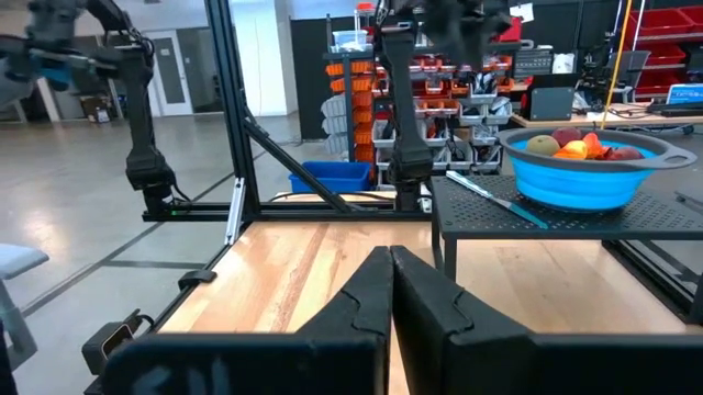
How far is the spot at (86, 294) from where the picture was taken (feet)? 6.9 ft
depth of the spot at (598, 45)
In feet, please. 13.9 ft
Distance from the spot at (86, 294) to the spot at (495, 335) (feet)? 8.7 ft
Guess how far the spot at (495, 335) is from the lens. In feet, please. 0.2 ft
Checking: how far is the spot at (270, 183) from my camera right now (feet)? 11.3 ft
